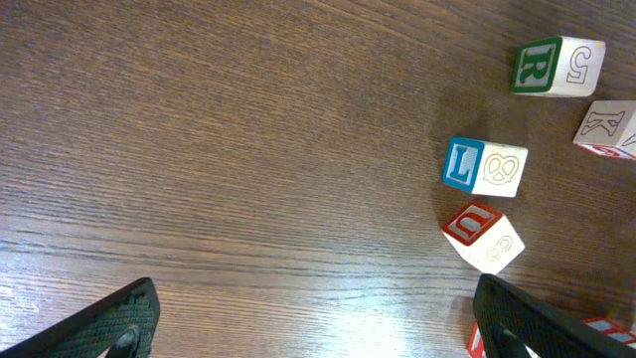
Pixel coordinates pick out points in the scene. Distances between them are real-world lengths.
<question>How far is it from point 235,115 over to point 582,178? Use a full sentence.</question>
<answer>The distance from point 235,115 to point 582,178 is 0.252 m.</answer>
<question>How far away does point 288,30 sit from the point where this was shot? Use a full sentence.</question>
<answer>From the viewpoint of this photo, point 288,30 is 0.171 m away.</answer>
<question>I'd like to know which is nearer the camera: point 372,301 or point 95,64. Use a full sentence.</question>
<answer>Out of point 372,301 and point 95,64, closest to the camera is point 95,64.</answer>
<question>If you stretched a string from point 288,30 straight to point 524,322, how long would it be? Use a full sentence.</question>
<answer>Between point 288,30 and point 524,322, the distance is 0.162 m.</answer>
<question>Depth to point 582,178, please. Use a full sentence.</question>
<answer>In camera coordinates, point 582,178 has a depth of 0.237 m.</answer>
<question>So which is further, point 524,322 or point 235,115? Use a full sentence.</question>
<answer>Between point 524,322 and point 235,115, the one lying at greater depth is point 235,115.</answer>
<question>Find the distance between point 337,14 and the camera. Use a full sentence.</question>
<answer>The range from the camera to point 337,14 is 0.175 m.</answer>
